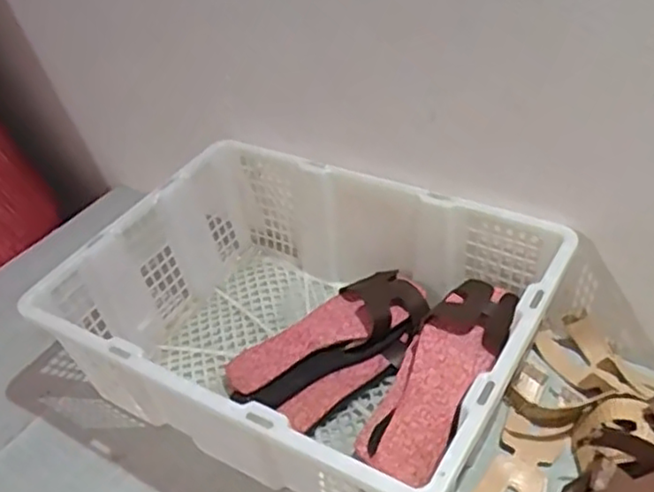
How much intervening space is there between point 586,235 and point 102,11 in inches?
29.63

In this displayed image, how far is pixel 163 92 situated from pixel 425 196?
554 millimetres

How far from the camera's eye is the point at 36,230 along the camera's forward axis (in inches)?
40.91

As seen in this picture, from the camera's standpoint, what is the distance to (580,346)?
0.764m

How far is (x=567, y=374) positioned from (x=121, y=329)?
0.510 meters

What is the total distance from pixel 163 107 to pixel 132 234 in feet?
1.299

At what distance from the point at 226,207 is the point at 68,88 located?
1.132 feet

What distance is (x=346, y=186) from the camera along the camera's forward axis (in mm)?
812

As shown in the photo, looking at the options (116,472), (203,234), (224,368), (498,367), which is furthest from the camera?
(203,234)

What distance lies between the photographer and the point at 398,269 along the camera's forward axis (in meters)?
0.824

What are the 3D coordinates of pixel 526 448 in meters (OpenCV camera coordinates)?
(0.199, 0.202, 0.688)

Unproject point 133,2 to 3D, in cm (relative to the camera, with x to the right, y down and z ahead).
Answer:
(-28.9, -36.3, 102.5)

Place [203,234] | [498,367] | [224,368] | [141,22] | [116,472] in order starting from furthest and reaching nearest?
[141,22] → [203,234] → [224,368] → [116,472] → [498,367]

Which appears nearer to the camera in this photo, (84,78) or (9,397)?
(9,397)

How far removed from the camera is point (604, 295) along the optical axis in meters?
0.736

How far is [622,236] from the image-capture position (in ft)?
2.218

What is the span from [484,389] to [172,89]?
0.772 metres

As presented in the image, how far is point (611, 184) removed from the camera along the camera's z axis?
0.651m

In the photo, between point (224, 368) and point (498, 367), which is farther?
point (224, 368)

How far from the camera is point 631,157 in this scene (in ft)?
2.051

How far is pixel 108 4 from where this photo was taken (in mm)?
1011

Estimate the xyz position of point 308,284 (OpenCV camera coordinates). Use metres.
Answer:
(-0.024, 0.051, 0.907)

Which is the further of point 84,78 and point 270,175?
point 84,78
